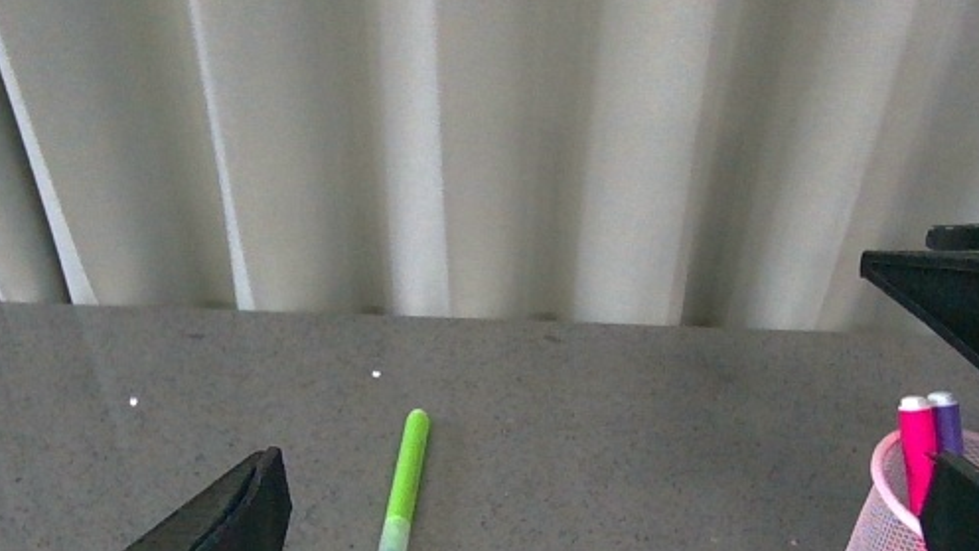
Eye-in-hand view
In the gripper's forward direction, the gap from the tips to the pink pen measures 0.21 meters.
Laterally, the pink pen lies away from the gripper tips by 0.17 meters right.
